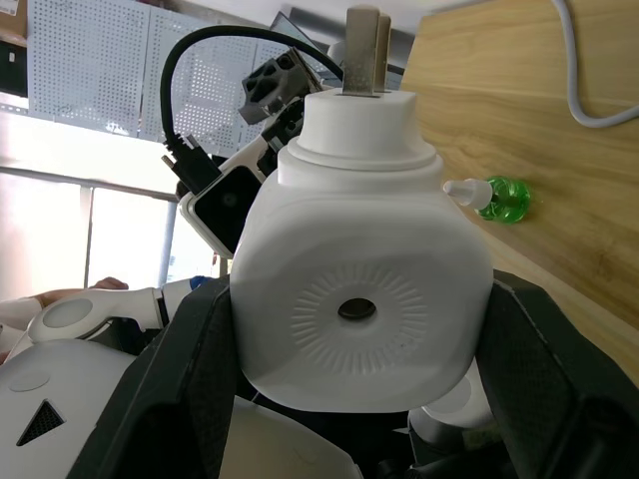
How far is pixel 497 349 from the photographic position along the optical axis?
8.2 cm

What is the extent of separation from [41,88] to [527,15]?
1354 millimetres

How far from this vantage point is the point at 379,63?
3.28 inches

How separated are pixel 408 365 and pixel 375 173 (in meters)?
0.046

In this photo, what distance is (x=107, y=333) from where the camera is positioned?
0.312 m

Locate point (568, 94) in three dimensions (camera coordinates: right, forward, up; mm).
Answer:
(229, 354, 131)

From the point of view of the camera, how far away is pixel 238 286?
0.081 meters

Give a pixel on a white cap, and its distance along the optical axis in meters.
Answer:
(476, 193), 0.380 meters

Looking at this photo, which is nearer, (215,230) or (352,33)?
(352,33)

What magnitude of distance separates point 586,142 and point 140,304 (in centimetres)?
41.9

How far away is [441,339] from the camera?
0.087 meters

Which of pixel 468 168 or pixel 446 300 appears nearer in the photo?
pixel 446 300

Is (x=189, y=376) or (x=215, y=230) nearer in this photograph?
(x=189, y=376)

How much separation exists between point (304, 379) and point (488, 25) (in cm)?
55.0

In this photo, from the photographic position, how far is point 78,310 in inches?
12.77

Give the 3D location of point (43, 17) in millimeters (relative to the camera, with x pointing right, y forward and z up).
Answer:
(-797, 1107, 633)

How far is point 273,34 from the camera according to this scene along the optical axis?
21.2 cm

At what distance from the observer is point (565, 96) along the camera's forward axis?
36.8cm
